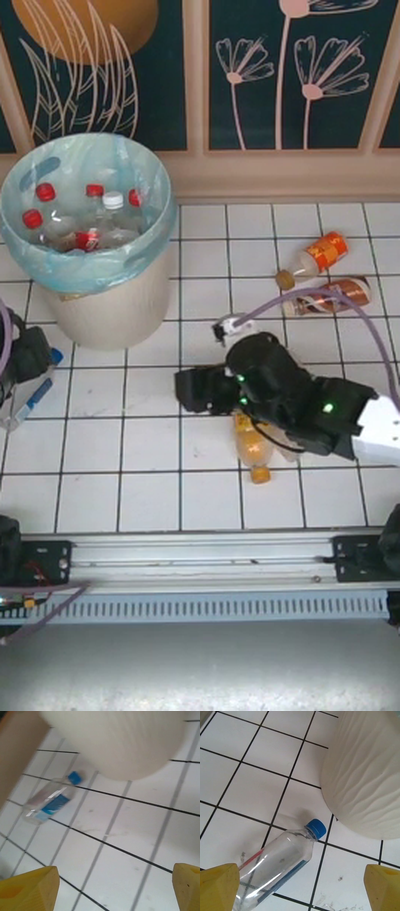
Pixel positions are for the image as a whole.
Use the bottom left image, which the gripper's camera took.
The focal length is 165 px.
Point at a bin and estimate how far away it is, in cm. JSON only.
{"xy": [119, 740], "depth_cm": 24.0}
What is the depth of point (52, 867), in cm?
8.6
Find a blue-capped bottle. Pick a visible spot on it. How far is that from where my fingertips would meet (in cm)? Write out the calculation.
Where the fingertips would meet: at (114, 873), depth ~ 9.3 cm
Blue-capped bottle: at (51, 800), depth ~ 37.4 cm
Forward = object depth - fingertip depth = 37.4 - 9.3 = 28.1 cm
Right of the fingertips ~ -13.9 cm
Down from the fingertips ~ -6.2 cm
Distance = sqrt(forward**2 + right**2 + down**2) = sqrt(28.1**2 + (-13.9)**2 + (-6.2)**2) = 32.0 cm
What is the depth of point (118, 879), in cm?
28.3
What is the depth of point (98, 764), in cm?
31.8
